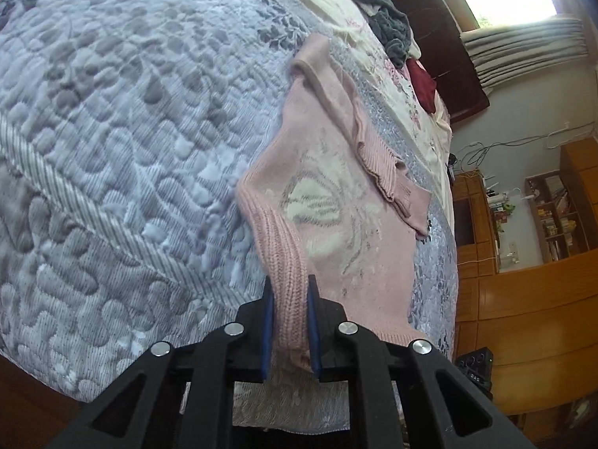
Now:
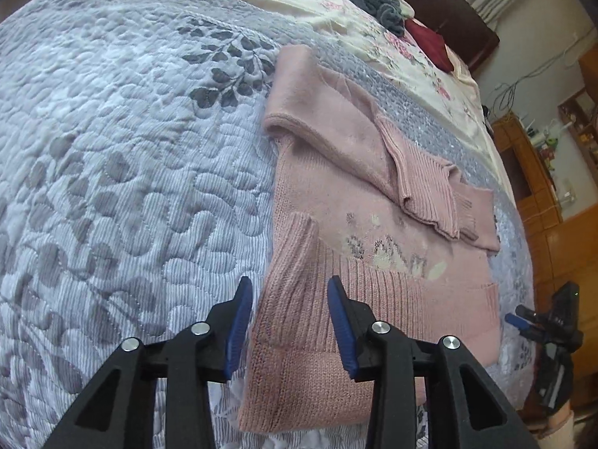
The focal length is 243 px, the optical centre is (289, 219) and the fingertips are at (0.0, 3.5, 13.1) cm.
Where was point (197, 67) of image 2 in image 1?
[263, 20]
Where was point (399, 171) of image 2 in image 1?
[359, 131]
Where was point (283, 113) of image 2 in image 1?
[305, 61]
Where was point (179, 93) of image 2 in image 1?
[252, 27]
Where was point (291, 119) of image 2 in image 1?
[308, 65]
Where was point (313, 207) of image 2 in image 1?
[303, 114]
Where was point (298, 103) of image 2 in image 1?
[312, 63]
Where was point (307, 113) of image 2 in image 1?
[315, 71]
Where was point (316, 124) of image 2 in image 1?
[318, 79]
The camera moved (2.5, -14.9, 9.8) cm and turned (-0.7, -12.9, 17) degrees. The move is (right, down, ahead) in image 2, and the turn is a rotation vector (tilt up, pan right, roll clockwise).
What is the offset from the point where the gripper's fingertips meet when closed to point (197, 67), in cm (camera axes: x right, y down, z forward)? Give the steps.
Match in image 1: (263, 20)
Lens distortion: too large to triangulate
Depth by eye ≈ 19.7 cm
Right of the camera ≈ -9.3 cm
Down from the camera ≈ -15.3 cm
Offset = (right, down, depth) − fingertips = (-9.3, -15.3, 19.7) − (0.0, 3.5, 13.1) = (-9.3, -18.8, 6.6) cm
Is that point where the fingertips would close? no
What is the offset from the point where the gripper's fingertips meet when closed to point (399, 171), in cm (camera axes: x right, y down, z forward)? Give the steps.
Match in image 1: (359, 131)
Lens distortion: too large to triangulate
Depth by eye ≈ 26.9 cm
Right of the camera ≈ 13.4 cm
Down from the camera ≈ -5.8 cm
Offset = (right, down, depth) − fingertips = (13.4, -5.8, 26.9) − (0.0, 3.5, 13.1) = (13.4, -9.3, 13.8) cm
Is that point where the fingertips would close? no
